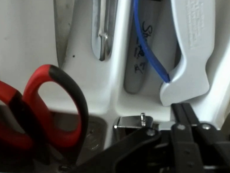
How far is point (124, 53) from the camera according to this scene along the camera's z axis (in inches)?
6.97

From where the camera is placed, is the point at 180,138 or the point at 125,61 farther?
the point at 125,61

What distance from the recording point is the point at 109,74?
0.656 feet

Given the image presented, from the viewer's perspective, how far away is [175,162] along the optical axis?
0.086m

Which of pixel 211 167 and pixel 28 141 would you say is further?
pixel 28 141

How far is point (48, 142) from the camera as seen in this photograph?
0.619 feet

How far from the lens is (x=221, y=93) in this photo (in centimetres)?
17.2

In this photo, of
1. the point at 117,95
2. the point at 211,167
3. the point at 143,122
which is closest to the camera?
the point at 211,167

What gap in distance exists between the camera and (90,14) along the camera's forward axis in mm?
191

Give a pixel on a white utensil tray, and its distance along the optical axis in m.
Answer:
[114,84], 0.187 m

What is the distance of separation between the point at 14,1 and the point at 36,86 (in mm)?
76

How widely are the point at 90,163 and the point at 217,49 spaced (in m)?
0.145

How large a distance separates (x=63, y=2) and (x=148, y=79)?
3.78 inches

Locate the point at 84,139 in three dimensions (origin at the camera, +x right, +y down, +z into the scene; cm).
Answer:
(-2.5, 4.4, 18.5)

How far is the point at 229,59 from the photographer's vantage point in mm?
164

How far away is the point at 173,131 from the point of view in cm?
11.7

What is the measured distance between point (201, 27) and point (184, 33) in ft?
0.041

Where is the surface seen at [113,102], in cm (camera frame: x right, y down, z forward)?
(-0.1, 1.4, 18.8)

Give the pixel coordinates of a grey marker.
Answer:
(138, 51)
